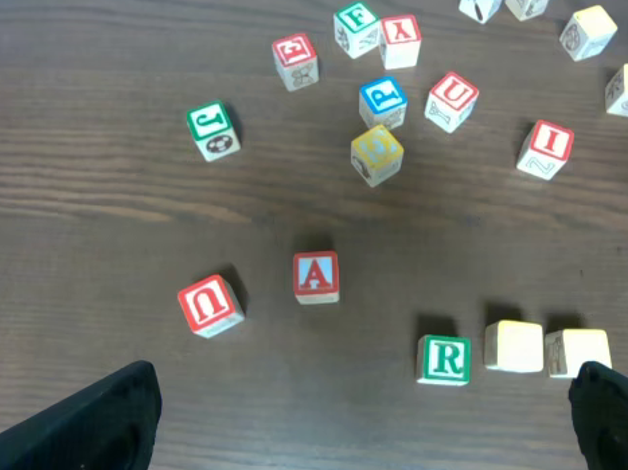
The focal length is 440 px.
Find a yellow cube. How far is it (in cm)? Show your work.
Position in the image: (375, 149)
Edge pixels: (364, 135), (390, 175)
Span in pixels = √((390 - 364)² + (175 - 135)²) = 48 px
Real span ≈ 3.8 cm
Distance = focal length × real span / span in pixels = 440 × 3.8 / 48 = 34.8 cm
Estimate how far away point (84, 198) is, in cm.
34.1
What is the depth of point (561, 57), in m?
0.406
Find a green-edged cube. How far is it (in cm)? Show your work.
Position in the image: (214, 133)
Edge pixels: (202, 106), (223, 156)
Span in pixels = √((223 - 202)² + (156 - 106)²) = 54 px
Real span ≈ 4.0 cm
Distance = focal length × real span / span in pixels = 440 × 4.0 / 54 = 32.6 cm
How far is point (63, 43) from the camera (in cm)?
39.3
